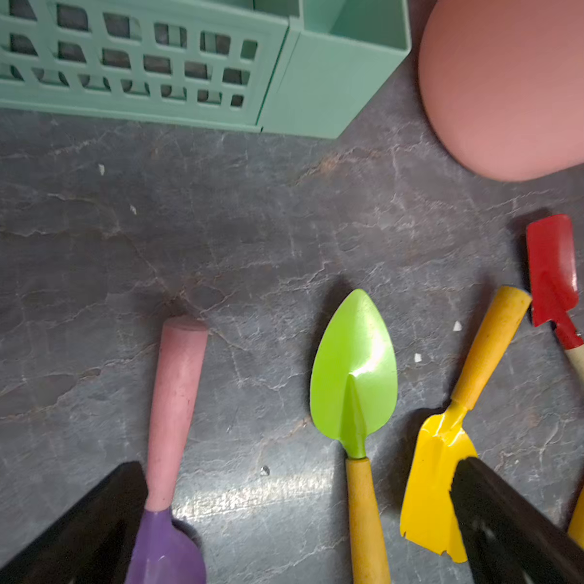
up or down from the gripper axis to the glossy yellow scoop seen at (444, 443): down
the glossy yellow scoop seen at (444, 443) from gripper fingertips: 216mm
